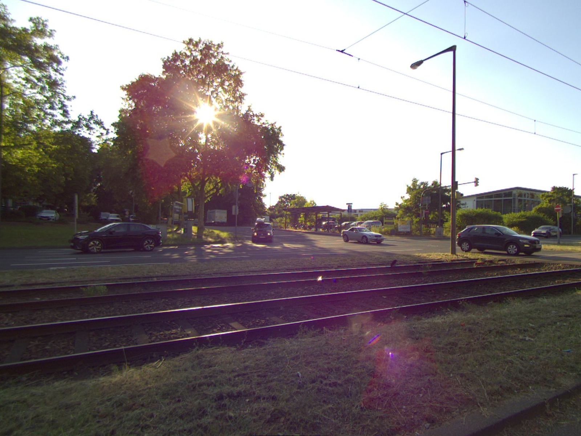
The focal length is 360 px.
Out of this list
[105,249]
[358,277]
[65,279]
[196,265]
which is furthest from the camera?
[105,249]

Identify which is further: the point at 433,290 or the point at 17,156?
the point at 17,156

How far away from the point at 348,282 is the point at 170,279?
4527mm

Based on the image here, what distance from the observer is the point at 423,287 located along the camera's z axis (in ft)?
28.7

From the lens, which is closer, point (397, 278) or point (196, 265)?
point (397, 278)

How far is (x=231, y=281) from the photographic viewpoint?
9407mm

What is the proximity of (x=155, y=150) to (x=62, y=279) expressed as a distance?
23007 millimetres

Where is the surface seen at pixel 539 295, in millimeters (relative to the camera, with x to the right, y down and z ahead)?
(4788, 1438, 6912)

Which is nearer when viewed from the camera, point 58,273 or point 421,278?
point 58,273

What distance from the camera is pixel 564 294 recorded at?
720 cm

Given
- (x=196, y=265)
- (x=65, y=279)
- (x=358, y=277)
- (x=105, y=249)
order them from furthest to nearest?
(x=105, y=249) → (x=196, y=265) → (x=358, y=277) → (x=65, y=279)

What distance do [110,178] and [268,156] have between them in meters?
22.6

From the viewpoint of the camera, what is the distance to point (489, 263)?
13360 mm

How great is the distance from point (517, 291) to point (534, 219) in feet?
202

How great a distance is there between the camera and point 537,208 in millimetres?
64445

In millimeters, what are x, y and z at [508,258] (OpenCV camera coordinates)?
(9581, 1708, 15788)

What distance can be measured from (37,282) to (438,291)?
9306 millimetres

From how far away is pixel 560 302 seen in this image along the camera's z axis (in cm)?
630

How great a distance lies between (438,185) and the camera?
44.7 m

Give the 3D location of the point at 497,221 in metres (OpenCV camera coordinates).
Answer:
(30.80, 0.51, 53.55)

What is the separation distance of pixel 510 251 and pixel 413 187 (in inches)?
1123

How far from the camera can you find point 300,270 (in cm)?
1096

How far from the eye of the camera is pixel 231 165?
39.2m
